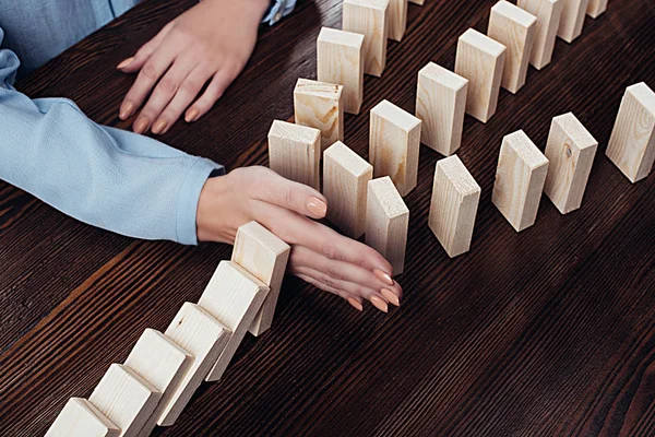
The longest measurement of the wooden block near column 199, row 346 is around 8cm.
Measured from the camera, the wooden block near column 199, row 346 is 78cm away.
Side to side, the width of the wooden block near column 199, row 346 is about 4cm.
